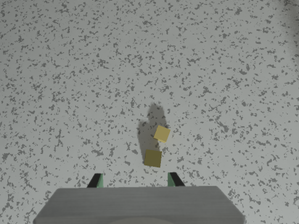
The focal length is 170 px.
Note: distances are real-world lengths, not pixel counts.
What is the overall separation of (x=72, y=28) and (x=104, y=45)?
10.7cm

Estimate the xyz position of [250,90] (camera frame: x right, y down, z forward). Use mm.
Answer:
(235, -48, 429)

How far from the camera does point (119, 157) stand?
1.213 ft

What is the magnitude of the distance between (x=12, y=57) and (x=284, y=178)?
710 millimetres

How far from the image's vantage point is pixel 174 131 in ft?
1.29

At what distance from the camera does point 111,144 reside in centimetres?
37.7

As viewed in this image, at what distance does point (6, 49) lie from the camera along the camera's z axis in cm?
42.8

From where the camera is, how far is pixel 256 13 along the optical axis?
1.604ft

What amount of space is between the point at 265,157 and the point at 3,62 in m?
0.68

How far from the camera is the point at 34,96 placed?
397 millimetres

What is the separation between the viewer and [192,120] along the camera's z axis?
1.319 feet

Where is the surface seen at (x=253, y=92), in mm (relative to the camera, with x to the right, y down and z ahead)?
(242, -44, 428)

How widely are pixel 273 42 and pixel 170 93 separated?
291 mm

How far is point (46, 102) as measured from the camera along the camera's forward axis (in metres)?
0.40

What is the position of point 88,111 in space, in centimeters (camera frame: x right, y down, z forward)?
(-14.9, -0.2, 39.5)

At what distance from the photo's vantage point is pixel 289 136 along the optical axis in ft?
1.32
